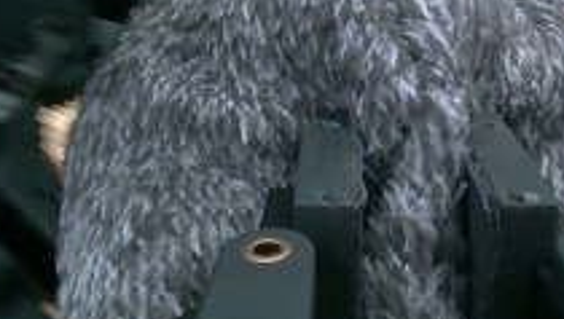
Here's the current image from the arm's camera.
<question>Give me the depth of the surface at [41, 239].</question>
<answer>10.6 centimetres</answer>
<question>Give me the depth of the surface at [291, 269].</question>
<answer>6.7 centimetres</answer>
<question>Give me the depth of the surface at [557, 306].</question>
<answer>6.5 centimetres</answer>
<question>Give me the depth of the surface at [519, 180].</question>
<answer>7.5 centimetres</answer>
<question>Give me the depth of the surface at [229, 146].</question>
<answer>9.6 centimetres</answer>
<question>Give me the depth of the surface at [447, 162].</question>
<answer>8.3 centimetres</answer>
